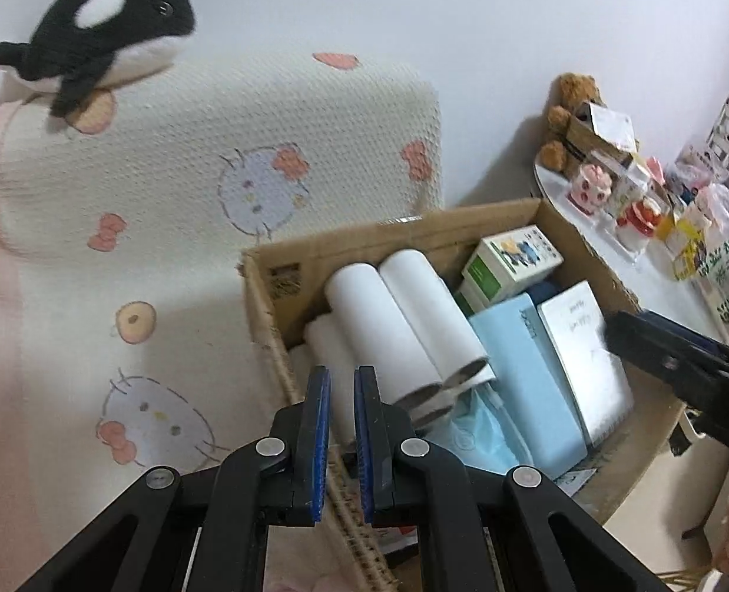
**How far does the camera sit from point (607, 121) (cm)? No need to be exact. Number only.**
57

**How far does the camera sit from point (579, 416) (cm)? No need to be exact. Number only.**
25

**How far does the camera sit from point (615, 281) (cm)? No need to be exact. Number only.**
27

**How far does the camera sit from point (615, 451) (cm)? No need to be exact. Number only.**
21

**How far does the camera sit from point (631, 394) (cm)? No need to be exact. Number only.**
26

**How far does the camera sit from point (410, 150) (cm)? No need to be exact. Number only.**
43

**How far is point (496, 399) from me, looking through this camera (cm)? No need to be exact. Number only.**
27

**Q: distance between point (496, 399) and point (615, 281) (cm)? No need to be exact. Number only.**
16

